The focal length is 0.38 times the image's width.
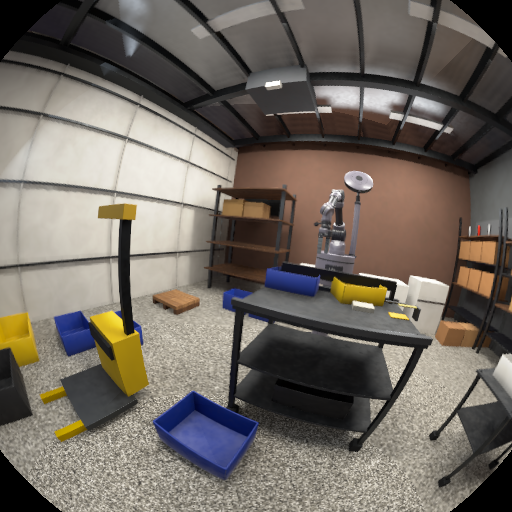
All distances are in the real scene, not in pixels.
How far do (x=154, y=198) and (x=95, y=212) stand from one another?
1.006m

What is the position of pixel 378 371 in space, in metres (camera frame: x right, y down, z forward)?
(0.727, 0.685, 0.843)

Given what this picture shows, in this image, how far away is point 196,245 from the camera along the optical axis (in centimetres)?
389.0

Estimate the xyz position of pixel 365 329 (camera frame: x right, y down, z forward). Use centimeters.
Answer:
(43.9, 29.5, 65.2)

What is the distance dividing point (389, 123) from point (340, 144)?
1.183 metres

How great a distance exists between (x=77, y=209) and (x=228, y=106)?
2.901m

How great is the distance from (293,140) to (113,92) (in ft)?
11.507

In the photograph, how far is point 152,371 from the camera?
1265 mm

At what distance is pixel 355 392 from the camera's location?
2.301ft

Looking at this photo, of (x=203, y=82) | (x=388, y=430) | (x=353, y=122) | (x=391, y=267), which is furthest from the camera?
(x=391, y=267)

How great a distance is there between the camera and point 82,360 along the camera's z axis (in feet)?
3.397

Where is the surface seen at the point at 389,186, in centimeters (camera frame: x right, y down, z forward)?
(280.6, -146.1, 321.4)

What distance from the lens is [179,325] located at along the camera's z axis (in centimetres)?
214.8

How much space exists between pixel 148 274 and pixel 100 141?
2.195 metres

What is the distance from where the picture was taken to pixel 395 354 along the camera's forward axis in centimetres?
173.9

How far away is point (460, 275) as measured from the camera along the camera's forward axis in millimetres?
2255

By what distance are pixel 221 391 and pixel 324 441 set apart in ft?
2.787

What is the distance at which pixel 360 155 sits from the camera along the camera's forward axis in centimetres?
340.2

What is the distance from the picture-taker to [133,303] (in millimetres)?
2442

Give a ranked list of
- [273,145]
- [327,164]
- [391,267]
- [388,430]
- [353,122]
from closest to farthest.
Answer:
1. [388,430]
2. [353,122]
3. [391,267]
4. [327,164]
5. [273,145]

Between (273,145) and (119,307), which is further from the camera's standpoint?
(273,145)

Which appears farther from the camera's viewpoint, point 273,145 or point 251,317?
point 273,145

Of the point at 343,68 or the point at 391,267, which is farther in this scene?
the point at 391,267
